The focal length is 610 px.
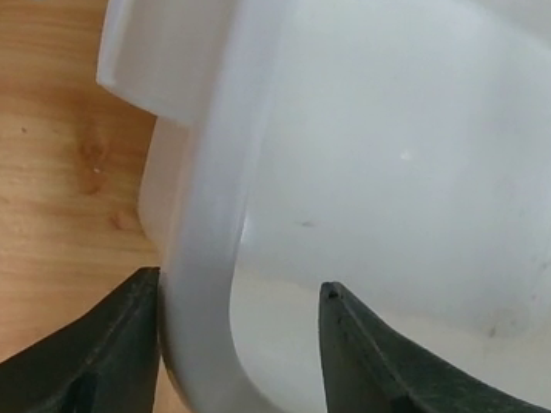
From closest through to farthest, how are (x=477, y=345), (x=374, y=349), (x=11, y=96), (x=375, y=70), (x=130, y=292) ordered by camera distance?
(x=374, y=349) < (x=130, y=292) < (x=11, y=96) < (x=375, y=70) < (x=477, y=345)

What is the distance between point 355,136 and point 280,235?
6.9 centimetres

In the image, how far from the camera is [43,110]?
0.907ft

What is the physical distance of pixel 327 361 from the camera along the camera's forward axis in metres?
0.129

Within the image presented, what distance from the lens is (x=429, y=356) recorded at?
0.315ft

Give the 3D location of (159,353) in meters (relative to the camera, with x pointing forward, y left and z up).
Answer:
(0.137, 0.027, -0.034)

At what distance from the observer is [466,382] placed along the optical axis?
0.086 meters

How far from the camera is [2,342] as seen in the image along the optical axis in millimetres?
280

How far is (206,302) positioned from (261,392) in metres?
0.027

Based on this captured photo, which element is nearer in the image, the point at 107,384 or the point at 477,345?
the point at 107,384

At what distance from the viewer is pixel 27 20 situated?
27.0 cm

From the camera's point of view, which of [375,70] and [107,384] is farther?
[375,70]

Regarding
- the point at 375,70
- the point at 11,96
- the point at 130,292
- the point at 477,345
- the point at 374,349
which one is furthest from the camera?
the point at 477,345

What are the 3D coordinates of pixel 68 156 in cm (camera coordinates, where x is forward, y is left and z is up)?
(28.3, 9.9, 2.4)

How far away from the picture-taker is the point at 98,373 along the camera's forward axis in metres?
0.084

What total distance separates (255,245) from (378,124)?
0.322 ft

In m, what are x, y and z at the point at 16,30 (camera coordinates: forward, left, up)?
(0.268, 0.118, 0.080)

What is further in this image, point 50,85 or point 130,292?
point 50,85

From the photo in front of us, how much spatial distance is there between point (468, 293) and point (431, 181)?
0.078 metres

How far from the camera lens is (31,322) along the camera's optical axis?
0.284 m

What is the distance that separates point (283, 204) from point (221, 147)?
20.1cm

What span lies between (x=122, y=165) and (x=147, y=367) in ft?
0.612

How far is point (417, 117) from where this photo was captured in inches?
13.83
